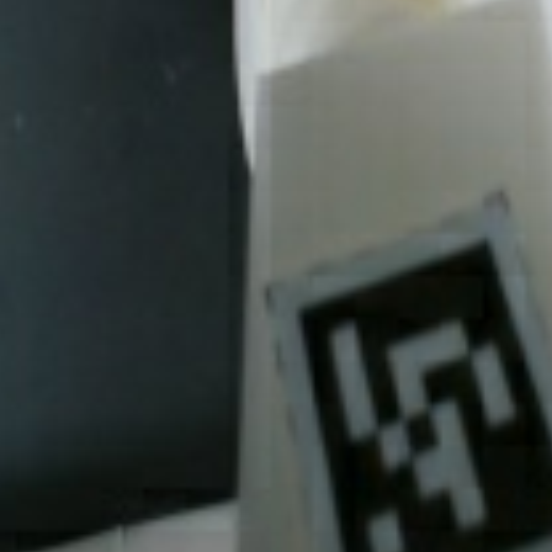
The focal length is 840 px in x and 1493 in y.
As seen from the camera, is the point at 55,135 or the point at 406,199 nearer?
the point at 406,199

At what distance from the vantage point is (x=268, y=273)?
0.08 metres

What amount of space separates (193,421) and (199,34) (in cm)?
5.7

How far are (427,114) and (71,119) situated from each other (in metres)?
0.09

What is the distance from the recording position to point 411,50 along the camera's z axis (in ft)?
0.28

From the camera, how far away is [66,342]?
18.1 centimetres

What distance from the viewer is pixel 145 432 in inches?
7.53

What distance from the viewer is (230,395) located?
188 millimetres

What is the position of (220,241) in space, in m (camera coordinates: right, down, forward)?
(-0.011, -0.004, 0.172)

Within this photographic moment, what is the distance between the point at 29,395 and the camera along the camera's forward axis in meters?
0.19

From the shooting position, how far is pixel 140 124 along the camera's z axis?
161mm

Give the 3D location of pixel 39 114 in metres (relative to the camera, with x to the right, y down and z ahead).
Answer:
(-0.043, -0.017, 0.159)

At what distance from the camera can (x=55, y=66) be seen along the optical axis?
0.510ft

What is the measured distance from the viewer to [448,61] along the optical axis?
3.34 inches

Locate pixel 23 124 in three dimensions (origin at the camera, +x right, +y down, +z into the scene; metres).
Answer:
(-0.046, -0.016, 0.160)

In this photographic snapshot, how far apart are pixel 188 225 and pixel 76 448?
0.04 metres

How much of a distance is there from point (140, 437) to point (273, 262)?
12.1 centimetres

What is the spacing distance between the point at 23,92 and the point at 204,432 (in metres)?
0.06
